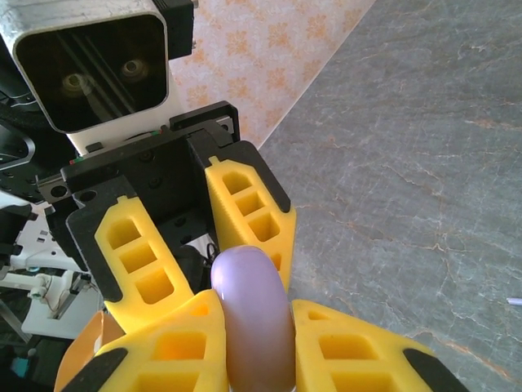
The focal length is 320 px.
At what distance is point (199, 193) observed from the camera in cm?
16.1

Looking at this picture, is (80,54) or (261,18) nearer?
(80,54)

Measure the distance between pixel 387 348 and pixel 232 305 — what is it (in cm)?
3.7

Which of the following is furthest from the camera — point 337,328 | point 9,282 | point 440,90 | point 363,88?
point 9,282

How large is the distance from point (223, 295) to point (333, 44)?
2.578ft

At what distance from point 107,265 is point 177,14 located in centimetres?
8.9

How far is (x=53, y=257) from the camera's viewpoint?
0.456 metres

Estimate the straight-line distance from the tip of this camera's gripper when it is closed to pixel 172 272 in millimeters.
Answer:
36

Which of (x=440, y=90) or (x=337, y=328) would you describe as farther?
(x=440, y=90)

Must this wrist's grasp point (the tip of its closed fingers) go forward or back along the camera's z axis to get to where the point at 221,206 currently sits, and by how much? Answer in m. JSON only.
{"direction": "forward", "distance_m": 0.035}

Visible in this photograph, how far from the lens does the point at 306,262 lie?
19.53 inches

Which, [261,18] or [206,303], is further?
[261,18]

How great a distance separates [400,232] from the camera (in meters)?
0.406

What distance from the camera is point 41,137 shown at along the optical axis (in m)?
0.183

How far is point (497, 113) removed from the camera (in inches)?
14.99

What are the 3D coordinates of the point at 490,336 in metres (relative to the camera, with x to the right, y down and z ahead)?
(0.214, 0.135, 0.298)

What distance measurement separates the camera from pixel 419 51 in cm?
50.9

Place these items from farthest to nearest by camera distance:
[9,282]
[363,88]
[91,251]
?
[9,282], [363,88], [91,251]

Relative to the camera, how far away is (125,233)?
118mm

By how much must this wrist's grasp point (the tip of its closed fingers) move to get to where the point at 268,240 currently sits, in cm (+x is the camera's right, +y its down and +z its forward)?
(0.1, -1.7, 2.8)

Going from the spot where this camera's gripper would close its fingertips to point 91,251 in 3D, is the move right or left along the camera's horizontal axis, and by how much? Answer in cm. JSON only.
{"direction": "left", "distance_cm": 5.9}

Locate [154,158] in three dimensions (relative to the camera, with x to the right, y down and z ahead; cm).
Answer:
(-4.8, -1.5, 14.0)

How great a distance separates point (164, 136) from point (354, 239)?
36.6 cm

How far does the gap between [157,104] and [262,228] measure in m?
0.063

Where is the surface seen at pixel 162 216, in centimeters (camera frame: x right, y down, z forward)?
(-5.2, 1.2, 16.3)

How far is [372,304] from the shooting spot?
15.44 inches

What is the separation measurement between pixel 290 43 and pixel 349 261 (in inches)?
20.25
